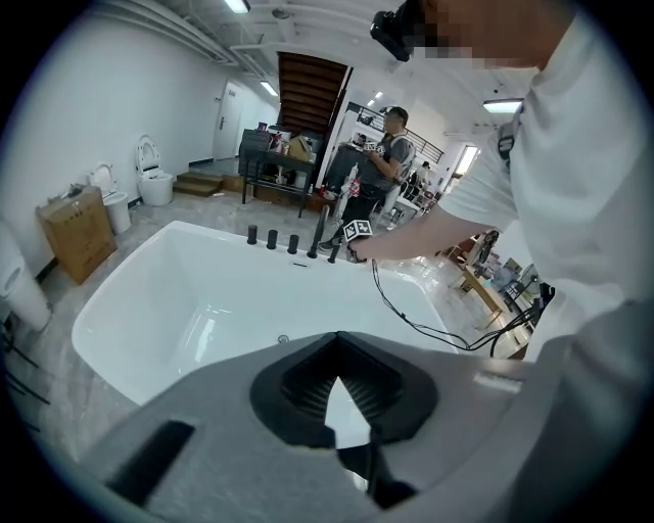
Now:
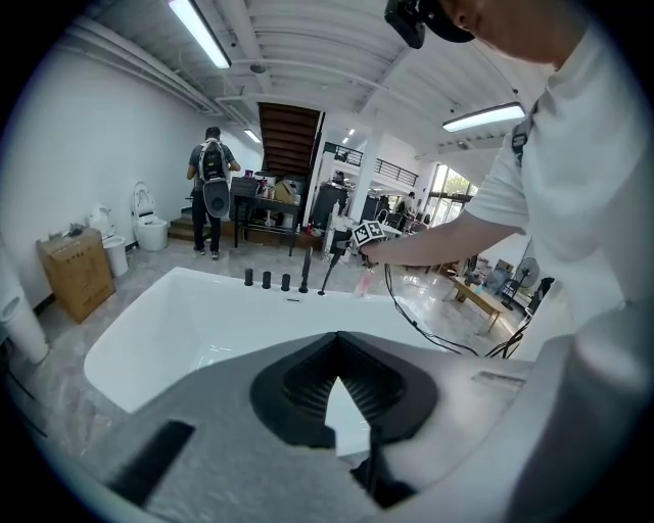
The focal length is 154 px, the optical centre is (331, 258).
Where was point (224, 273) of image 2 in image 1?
[228, 229]
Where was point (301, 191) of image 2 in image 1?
[318, 149]
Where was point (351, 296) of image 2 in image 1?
[361, 268]
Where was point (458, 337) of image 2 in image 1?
[457, 327]
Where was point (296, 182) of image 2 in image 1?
[313, 139]
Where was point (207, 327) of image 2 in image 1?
[205, 287]
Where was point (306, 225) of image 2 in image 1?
[319, 186]
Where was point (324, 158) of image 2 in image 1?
[346, 118]
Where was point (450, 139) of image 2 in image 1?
[486, 120]
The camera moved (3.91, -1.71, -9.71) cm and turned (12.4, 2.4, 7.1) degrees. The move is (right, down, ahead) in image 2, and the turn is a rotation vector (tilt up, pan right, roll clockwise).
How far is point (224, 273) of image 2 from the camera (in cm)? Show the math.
Match in image 1: (228, 229)
Lens distortion: too large to triangulate
Depth ≈ 171.6 cm
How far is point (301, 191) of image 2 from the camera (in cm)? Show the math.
Match in image 1: (318, 149)
Lens distortion: too large to triangulate
Depth ≈ 350.5 cm
